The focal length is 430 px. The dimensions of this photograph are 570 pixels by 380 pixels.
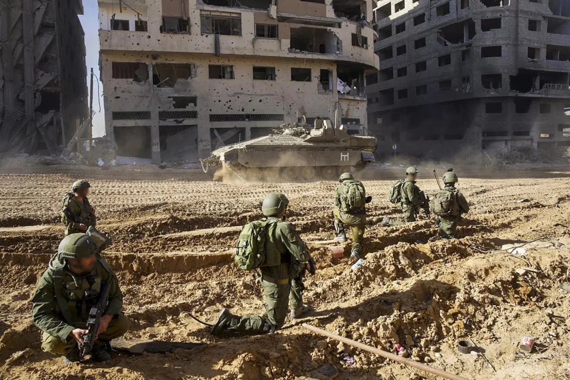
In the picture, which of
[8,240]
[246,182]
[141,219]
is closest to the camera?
[8,240]

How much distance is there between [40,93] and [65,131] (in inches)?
104

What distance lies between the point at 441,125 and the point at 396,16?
32.8ft

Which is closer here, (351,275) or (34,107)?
(351,275)

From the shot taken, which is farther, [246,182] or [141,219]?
[246,182]

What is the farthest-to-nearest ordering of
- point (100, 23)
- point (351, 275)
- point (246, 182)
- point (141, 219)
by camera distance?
point (100, 23)
point (246, 182)
point (141, 219)
point (351, 275)

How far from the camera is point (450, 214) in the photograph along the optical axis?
7109mm

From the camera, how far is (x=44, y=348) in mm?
3305

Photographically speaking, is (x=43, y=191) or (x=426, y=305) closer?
(x=426, y=305)

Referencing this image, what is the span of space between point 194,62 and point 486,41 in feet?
63.2

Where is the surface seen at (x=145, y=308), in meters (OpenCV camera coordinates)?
(-1.56, 1.33, 4.84)

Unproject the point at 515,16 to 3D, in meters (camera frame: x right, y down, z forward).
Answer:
(15.07, -11.30, 28.25)

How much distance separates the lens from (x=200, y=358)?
3.63m

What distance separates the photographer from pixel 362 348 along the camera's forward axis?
12.4 feet

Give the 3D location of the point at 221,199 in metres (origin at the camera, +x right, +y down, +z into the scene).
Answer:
(-1.58, 0.24, 10.73)

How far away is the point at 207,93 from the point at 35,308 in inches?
797

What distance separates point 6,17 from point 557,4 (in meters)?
34.6

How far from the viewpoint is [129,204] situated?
9.84 m

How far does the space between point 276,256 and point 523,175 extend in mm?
17999

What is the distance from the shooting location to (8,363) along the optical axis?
3475 millimetres

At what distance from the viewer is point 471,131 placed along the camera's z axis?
2925 centimetres

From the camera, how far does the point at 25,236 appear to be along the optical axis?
7195mm

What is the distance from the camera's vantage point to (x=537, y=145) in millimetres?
29297
